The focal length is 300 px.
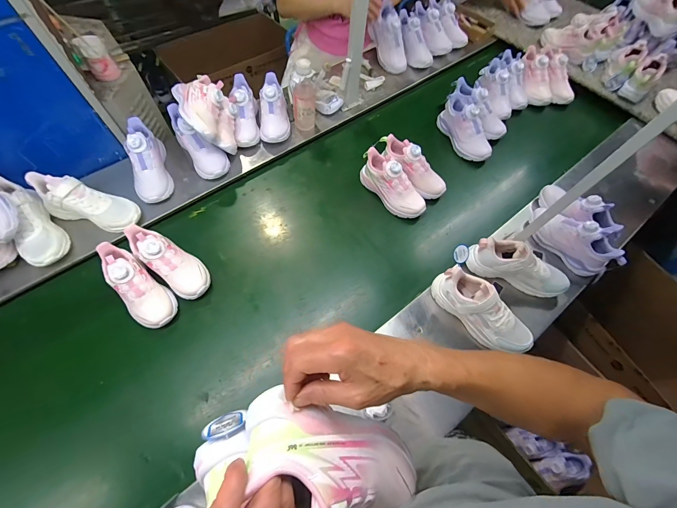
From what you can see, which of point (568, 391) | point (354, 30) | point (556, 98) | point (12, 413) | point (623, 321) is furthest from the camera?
point (623, 321)

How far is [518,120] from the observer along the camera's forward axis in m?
1.052

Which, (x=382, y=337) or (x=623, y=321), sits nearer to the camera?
(x=382, y=337)

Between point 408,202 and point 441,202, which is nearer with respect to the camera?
point 408,202

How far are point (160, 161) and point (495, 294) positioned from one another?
0.897m

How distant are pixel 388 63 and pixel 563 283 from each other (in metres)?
0.938

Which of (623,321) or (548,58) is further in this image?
(623,321)

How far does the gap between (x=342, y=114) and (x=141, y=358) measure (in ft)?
2.953

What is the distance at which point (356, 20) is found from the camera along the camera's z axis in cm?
79.1

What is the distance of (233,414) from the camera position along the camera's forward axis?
0.335 metres

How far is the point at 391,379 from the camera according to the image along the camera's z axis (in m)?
0.274

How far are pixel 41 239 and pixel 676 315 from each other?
81.16 inches

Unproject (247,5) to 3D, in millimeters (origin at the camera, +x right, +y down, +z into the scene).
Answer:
(-561, -1535, 1845)

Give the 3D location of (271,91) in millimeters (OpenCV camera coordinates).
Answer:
(-193, -472, 865)

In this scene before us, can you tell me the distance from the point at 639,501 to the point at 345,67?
101.6 centimetres

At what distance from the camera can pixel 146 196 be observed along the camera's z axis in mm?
770

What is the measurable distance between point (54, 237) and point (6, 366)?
290 mm

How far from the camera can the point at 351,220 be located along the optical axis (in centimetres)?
84.9

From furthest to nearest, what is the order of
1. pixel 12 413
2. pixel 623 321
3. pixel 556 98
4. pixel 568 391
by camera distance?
1. pixel 623 321
2. pixel 556 98
3. pixel 12 413
4. pixel 568 391

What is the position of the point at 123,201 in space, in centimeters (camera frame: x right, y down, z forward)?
(-53.5, -13.0, 74.3)

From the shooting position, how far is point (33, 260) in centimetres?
67.5

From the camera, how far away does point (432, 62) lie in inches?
45.15

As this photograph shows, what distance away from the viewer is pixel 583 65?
1.203m
